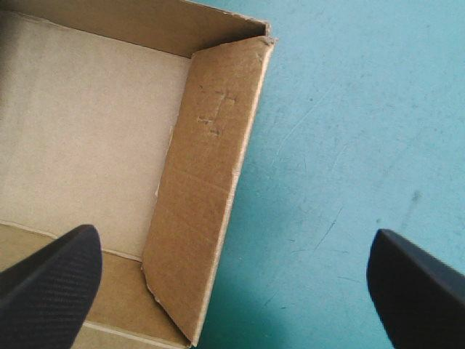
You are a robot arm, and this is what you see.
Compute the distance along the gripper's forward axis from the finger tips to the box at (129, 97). 8.0 in
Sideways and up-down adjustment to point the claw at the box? Left: 3.5 in and up: 0.5 in
